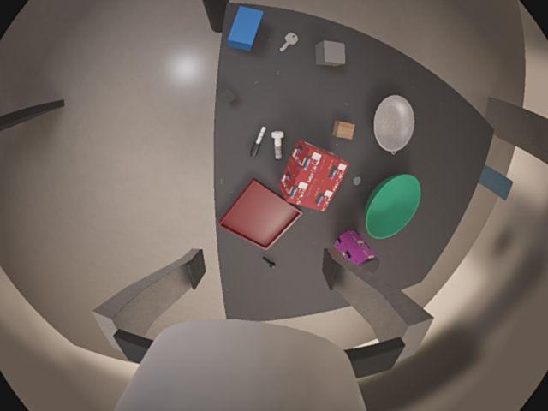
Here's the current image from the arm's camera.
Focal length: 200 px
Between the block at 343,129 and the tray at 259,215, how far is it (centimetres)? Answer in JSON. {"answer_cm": 22.8}
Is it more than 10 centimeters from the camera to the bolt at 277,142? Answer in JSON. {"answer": true}
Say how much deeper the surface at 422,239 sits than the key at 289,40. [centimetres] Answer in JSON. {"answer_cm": 35.5}
